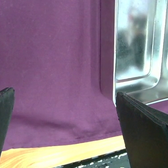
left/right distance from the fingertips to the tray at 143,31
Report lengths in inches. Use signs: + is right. +5.4
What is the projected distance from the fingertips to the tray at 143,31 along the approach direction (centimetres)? 18.0
